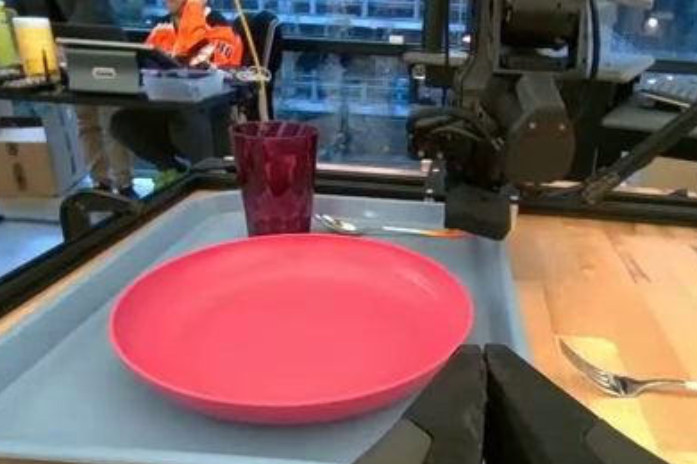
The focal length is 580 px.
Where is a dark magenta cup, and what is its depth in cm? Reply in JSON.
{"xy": [274, 145], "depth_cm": 58.8}
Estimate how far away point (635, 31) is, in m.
3.269
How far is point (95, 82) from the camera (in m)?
1.904
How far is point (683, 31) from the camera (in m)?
3.271
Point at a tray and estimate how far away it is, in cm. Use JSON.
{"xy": [45, 400], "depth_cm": 36.3}
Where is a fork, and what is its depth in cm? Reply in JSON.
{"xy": [621, 386], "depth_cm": 42.1}
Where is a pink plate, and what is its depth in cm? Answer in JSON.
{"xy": [283, 327], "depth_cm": 46.1}
